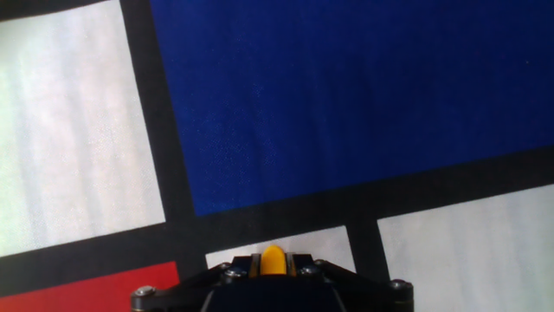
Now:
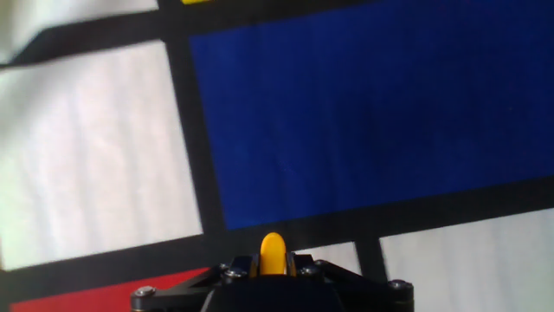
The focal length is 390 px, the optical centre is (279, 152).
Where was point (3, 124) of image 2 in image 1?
out of view
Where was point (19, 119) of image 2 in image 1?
out of view
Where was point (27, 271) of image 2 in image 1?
out of view
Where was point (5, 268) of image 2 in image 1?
out of view
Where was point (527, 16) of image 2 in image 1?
out of view
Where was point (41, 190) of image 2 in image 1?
out of view
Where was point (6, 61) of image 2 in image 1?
out of view
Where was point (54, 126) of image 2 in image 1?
out of view
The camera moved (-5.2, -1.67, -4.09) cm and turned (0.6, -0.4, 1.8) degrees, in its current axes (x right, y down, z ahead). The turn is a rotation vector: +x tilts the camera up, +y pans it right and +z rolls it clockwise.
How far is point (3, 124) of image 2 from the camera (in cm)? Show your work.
Same point in image 1: out of view, so can't triangulate
Depth by eye ≈ 32.1 cm
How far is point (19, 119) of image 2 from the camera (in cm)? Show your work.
Same point in image 1: out of view, so can't triangulate
Depth by eye ≈ 32.0 cm
